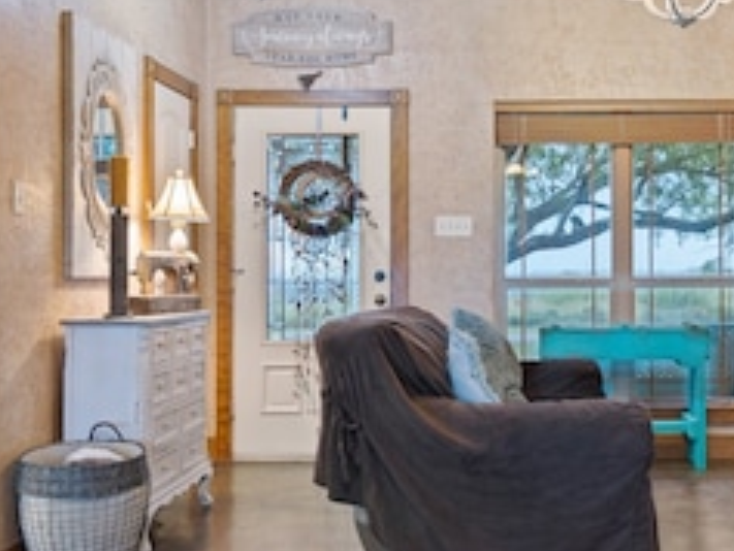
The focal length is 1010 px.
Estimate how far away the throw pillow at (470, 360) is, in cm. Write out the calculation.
Endpoints: (450, 326), (481, 404)
Actual size ≈ 28.3 cm
Apparent size = √((481 - 450)² + (404 - 326)²) = 84 px
Distance = focal length × actual size / apparent size = 1010 × 28.3 / 84 = 340.3 cm
